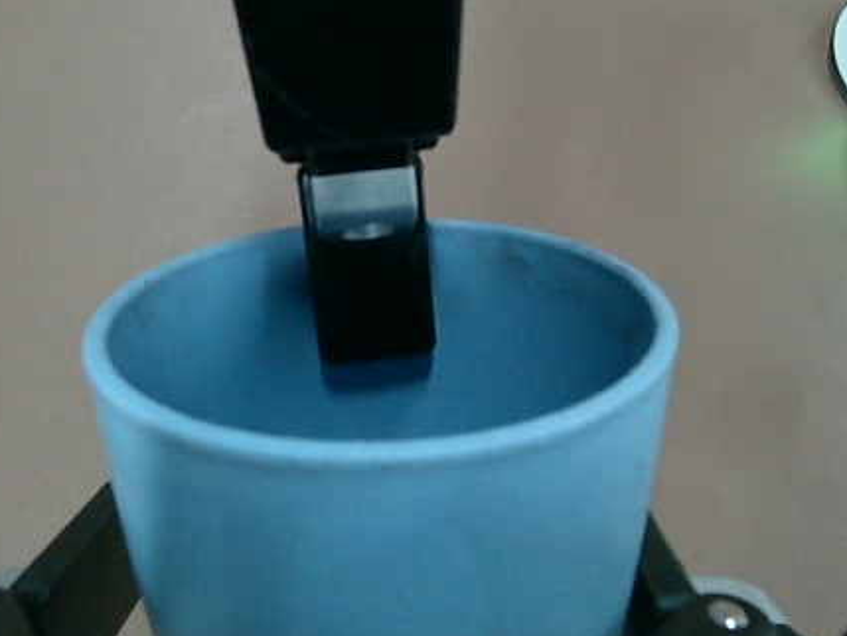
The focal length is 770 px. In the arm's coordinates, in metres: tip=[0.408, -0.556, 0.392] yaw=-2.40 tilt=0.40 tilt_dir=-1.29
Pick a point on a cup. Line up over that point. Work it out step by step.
Cup: at (387, 534)
Where the gripper would land: (370, 531)
Gap right in the picture ≈ -0.008 m, after correcting for the viewing angle (in raw pixels, the point is right of the landing spot)
Gap up in the picture ≈ 0.007 m
Picture right, in the arm's axes = (cos(yaw), sin(yaw)) = (cos(-2.40), sin(-2.40)) = (-0.737, -0.675)
Picture up, in the arm's axes = (-sin(yaw), cos(yaw)) = (0.675, -0.737)
Move = gap right × picture right + gap up × picture up = -0.008 × (-0.737, -0.675) + 0.007 × (0.675, -0.737) = (0.011, 0.000) m
Goal = tip + move = (0.408, -0.556) + (0.011, 0.000) = (0.419, -0.556) m
Distance to move = √(0.011² + 0.000²) = 0.011 m
Lined up to begin with (within 0.02 m)? 0.011 < 0.02, so yes
